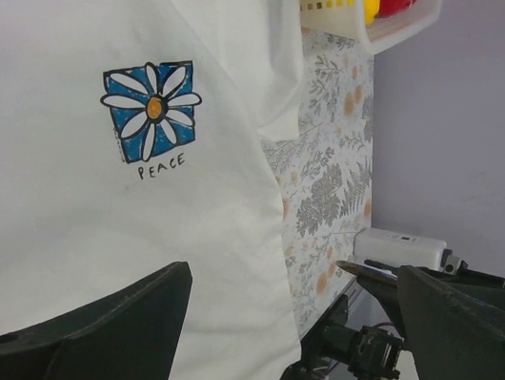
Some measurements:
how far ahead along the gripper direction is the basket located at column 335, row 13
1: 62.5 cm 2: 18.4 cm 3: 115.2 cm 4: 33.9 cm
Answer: 4
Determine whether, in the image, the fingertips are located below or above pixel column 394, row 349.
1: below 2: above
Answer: 2
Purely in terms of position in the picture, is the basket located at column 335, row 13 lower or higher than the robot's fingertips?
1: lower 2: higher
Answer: 2
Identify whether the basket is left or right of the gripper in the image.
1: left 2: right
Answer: 2
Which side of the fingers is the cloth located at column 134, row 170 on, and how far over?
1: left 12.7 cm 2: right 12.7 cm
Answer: 1
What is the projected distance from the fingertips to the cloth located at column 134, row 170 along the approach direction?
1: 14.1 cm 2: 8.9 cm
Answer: 1
